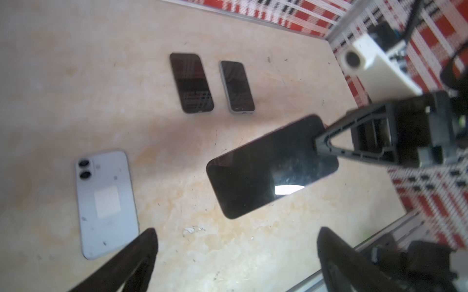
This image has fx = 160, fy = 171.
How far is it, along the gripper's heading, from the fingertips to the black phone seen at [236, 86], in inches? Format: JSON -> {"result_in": 15.4}
